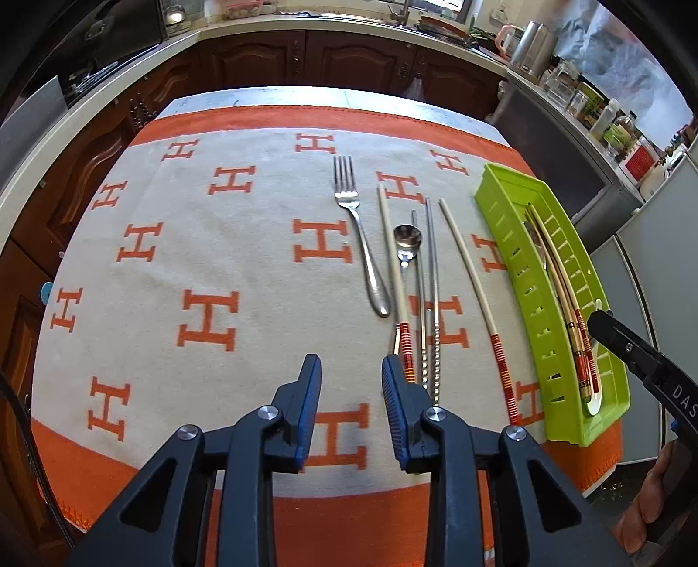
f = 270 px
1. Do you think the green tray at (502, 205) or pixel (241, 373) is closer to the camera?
Pixel (241, 373) is closest.
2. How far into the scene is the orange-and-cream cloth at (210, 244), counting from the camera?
Roughly 0.201 metres from the viewpoint.
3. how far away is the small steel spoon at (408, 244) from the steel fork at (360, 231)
approx 0.042 metres
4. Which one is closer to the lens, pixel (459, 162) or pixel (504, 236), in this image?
The nearer one is pixel (504, 236).
